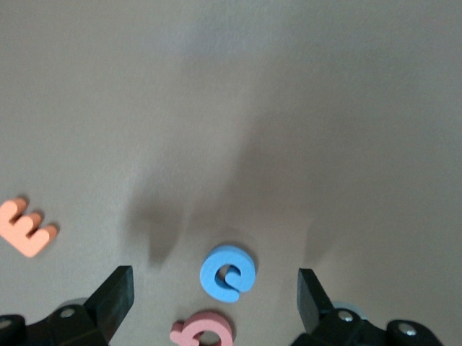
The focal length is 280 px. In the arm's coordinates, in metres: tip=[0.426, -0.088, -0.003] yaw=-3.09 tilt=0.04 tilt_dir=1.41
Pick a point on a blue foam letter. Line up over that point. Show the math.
Blue foam letter: at (227, 272)
Where the gripper would land: (215, 281)
Error right in the picture: about 0.007 m
Error up in the picture: about 0.006 m
Picture right, in the arm's axes = (cos(yaw), sin(yaw)) = (cos(-3.09), sin(-3.09)) = (-0.999, -0.052)
Picture up, in the arm's axes = (-sin(yaw), cos(yaw)) = (0.052, -0.999)
Move = error right * picture right + error up * picture up = 0.007 * (-0.999, -0.052) + 0.006 * (0.052, -0.999) = (-0.007, -0.006) m
New position = tip + move = (0.426, -0.088) + (-0.007, -0.006) = (0.419, -0.094) m
Length of the move = sqrt((-0.007)^2 + (-0.006)^2) = 0.009 m
Lined up to begin with (within 0.02 m)? 0.009 < 0.02, so yes
